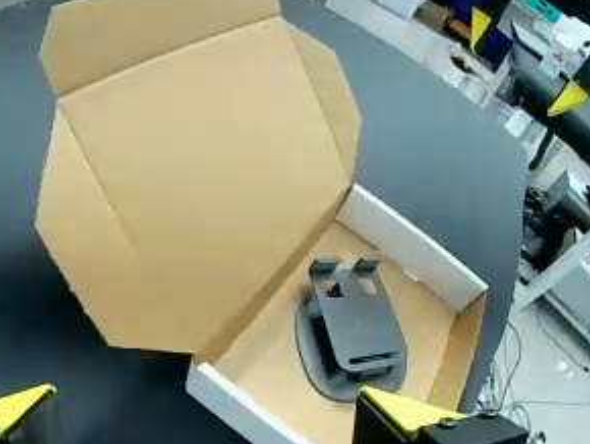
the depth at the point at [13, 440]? 6.4 cm
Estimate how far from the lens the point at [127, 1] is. 17.2 cm
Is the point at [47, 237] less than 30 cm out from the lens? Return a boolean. true
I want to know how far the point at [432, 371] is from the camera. 29.6 cm
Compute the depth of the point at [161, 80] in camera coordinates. 19.5 cm
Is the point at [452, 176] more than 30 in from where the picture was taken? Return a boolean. false
